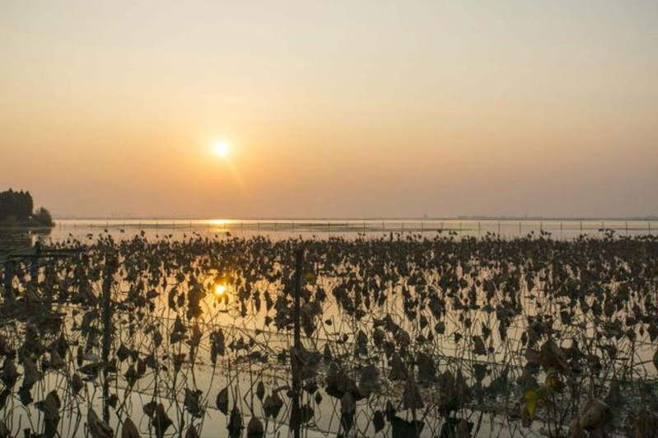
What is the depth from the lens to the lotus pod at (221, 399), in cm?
684.0
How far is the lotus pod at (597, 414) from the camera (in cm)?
360.5
